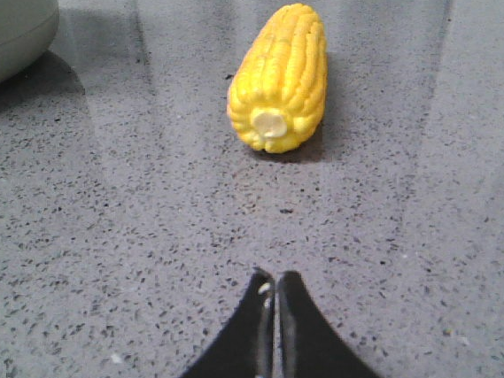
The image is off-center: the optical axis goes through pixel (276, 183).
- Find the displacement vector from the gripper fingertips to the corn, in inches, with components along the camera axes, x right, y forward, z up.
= [0.1, 3.9, 3.3]
